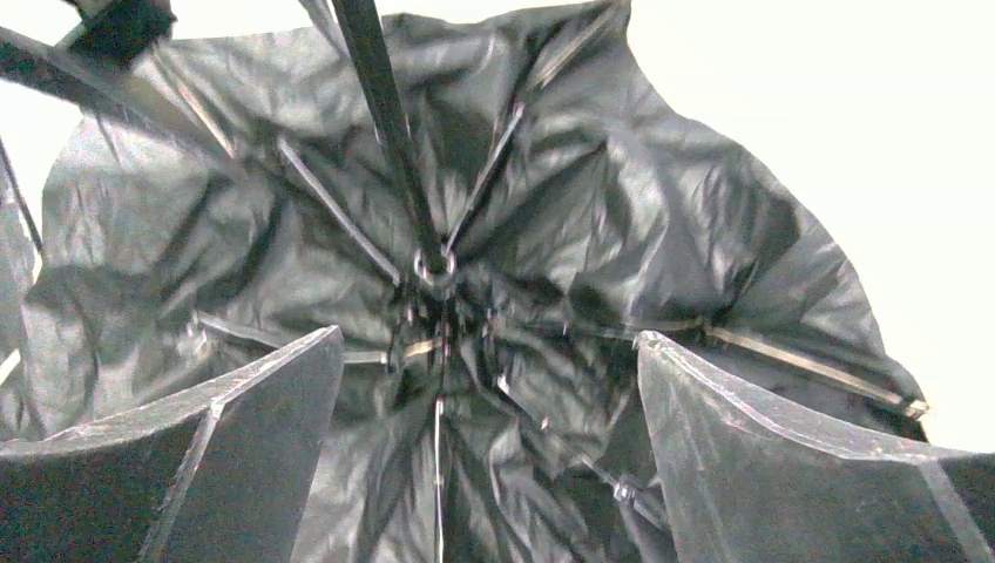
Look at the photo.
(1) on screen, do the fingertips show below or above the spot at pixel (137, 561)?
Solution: In the photo, the fingertips are above the spot at pixel (137, 561).
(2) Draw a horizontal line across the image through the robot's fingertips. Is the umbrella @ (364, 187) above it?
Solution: Yes.
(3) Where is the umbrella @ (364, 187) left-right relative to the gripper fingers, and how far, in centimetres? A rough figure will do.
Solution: About 11 centimetres left, I think.
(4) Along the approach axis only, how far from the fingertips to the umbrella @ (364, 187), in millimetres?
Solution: Around 251 millimetres forward.
